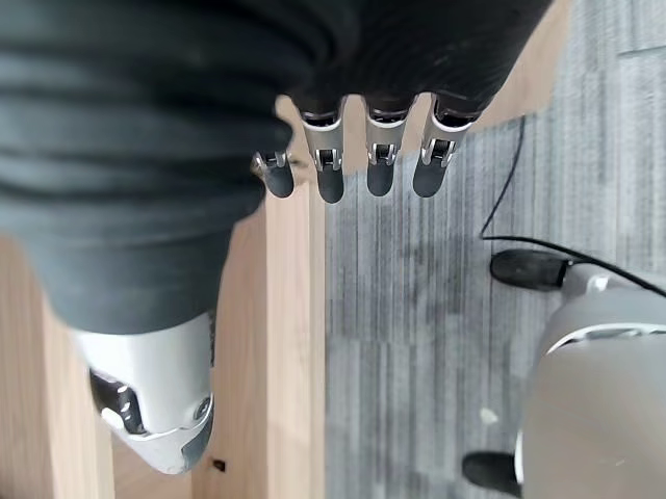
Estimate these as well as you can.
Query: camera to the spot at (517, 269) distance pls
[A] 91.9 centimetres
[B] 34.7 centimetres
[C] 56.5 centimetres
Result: C
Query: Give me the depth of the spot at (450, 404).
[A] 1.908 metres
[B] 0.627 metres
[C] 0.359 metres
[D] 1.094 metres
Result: B
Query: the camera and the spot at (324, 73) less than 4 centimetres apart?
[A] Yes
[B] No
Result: B
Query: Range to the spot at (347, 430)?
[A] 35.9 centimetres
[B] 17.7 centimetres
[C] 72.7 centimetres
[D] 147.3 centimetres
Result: C
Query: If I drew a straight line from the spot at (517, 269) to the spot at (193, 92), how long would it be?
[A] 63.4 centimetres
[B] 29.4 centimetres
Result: A
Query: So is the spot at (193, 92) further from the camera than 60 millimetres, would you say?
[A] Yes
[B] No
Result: B
